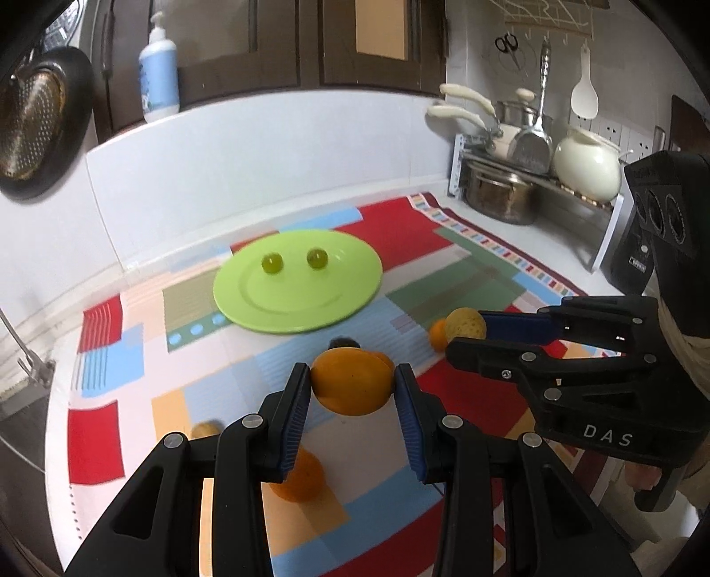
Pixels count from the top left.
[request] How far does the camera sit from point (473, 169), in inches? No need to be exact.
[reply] 20 in
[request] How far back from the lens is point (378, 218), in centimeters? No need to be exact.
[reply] 48 cm
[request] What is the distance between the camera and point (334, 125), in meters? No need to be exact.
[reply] 0.39 m
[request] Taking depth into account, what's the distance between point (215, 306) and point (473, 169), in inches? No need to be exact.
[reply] 22 in
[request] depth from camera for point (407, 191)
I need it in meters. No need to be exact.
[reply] 0.54 m
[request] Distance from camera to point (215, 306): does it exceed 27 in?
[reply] no
